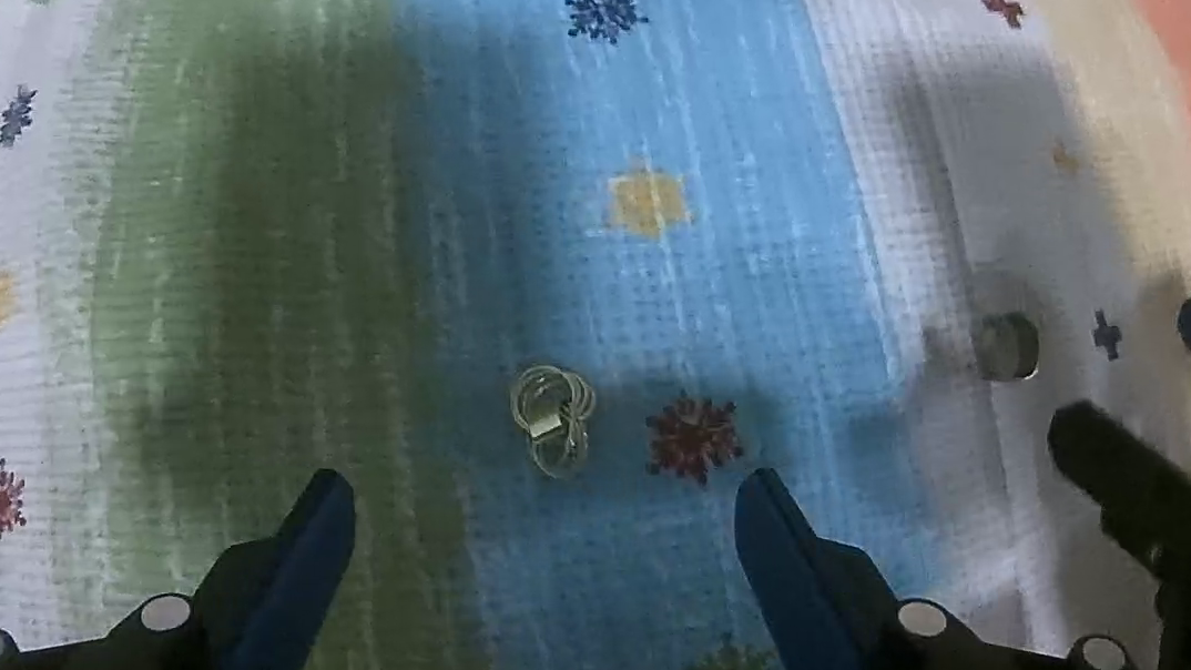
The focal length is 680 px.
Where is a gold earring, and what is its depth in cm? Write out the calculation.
Position in the image: (556, 414)
Endpoints: (538, 467), (559, 367)
Span in pixels = √((559 − 538)² + (467 − 367)²) = 102 px
Real span ≈ 2.3 cm
Depth = focal length × real span ÷ span in pixels = 680 × 2.3 ÷ 102 = 15.3 cm
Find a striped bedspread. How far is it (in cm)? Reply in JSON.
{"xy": [309, 23], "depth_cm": 17.5}
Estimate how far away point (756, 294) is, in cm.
16.0
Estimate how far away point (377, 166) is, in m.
0.165
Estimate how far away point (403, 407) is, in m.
0.150
